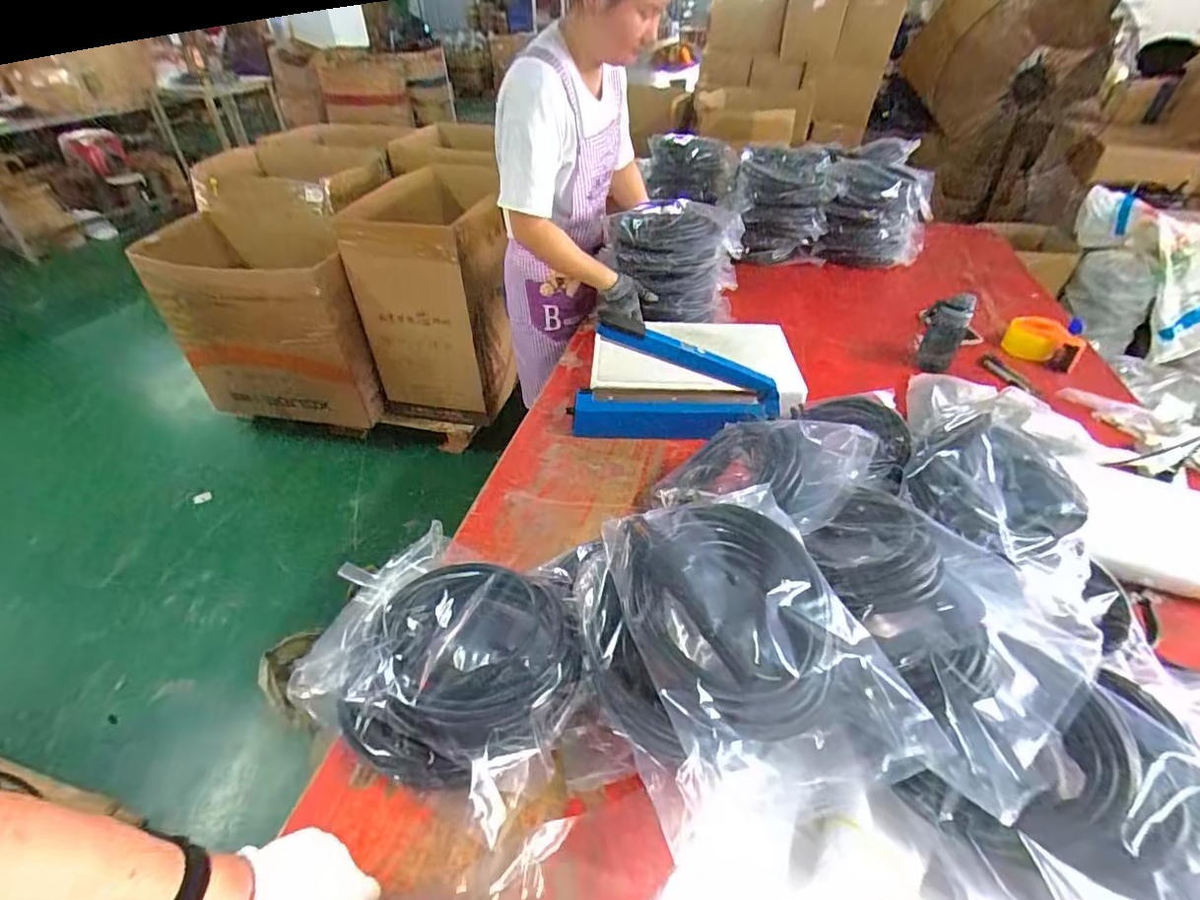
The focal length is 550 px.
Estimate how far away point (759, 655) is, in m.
0.55
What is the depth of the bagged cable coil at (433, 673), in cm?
68.3
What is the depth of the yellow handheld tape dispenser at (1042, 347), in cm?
127.2
